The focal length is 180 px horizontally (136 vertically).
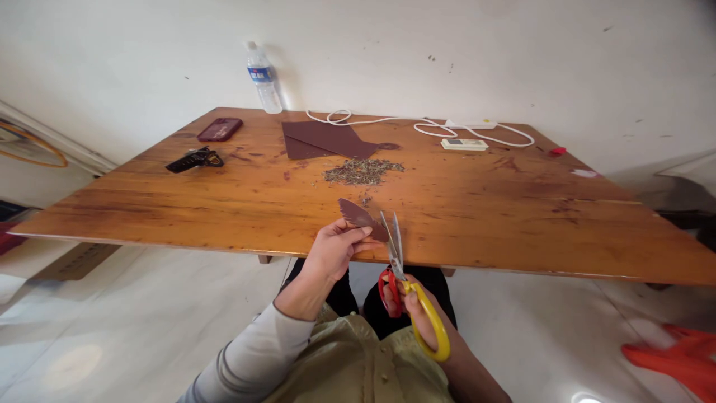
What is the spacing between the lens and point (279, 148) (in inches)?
18.93

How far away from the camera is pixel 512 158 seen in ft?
1.592

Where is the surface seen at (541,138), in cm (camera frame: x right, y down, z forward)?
(60.9, -26.7, 56.0)

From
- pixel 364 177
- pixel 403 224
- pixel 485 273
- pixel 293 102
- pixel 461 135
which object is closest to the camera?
pixel 403 224

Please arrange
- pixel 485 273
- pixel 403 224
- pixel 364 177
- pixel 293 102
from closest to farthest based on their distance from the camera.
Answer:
pixel 403 224 → pixel 364 177 → pixel 293 102 → pixel 485 273

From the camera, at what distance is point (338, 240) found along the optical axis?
0.727 ft

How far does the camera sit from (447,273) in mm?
896

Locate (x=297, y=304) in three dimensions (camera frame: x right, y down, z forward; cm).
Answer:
(-5.9, 15.2, 19.5)

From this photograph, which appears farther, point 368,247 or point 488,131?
point 488,131

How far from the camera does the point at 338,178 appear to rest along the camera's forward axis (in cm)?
40.3

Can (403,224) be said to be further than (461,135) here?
No

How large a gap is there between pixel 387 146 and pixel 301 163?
0.249 meters

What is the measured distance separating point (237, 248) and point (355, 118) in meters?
0.636

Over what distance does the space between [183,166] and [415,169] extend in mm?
539

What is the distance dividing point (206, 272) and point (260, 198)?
834 millimetres

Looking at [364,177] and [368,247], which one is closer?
[368,247]

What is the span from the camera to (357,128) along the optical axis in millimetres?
575

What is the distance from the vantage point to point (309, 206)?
348mm

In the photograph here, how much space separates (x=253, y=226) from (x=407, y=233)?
0.274 m

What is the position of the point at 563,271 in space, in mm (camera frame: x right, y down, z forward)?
(349, 151, 287)

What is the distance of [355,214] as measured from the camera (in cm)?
26.9

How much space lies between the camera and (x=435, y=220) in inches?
13.04

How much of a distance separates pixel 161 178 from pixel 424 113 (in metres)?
0.819
